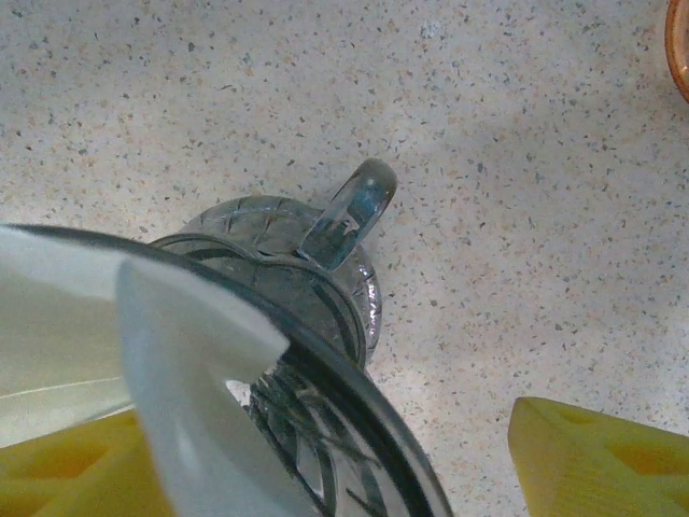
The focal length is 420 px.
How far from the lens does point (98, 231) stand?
21.4cm

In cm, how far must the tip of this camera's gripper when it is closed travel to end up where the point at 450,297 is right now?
14.4

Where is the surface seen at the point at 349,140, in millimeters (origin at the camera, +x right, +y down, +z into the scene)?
(2, -62, 213)

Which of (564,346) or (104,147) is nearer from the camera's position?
(104,147)

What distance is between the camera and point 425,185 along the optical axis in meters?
0.22

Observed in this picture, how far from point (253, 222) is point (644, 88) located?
8.28 inches

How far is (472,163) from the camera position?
0.22 metres

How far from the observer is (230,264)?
0.393 ft

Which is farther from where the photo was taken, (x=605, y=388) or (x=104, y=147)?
(x=605, y=388)

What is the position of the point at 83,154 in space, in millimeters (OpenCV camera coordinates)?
(-131, -54, 208)

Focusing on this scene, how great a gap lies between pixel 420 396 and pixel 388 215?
0.330 ft

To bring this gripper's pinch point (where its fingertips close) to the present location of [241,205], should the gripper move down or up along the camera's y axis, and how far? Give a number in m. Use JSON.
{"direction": "up", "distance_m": 0.061}

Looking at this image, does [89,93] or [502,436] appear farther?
[502,436]

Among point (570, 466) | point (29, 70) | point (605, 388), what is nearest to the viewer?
point (570, 466)

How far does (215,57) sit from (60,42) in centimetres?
7.4

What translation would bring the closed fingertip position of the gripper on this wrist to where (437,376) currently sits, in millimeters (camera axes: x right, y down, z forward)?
(49, 28, 137)

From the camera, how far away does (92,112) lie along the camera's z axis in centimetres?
20.5

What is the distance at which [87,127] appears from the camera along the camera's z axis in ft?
0.68

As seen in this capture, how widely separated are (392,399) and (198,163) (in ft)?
0.53

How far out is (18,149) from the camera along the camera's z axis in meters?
0.21

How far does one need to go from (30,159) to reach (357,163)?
0.16 m

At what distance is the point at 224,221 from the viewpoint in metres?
0.18

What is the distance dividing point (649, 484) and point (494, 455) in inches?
7.93

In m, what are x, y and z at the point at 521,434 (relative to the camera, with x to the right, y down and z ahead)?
(0.037, 0.036, 0.088)

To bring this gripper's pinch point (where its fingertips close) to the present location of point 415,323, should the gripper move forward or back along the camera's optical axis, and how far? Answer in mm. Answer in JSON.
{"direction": "forward", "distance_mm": 133}

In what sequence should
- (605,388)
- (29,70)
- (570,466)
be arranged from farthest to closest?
(605,388), (29,70), (570,466)

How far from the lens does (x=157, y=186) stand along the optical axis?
0.693 feet
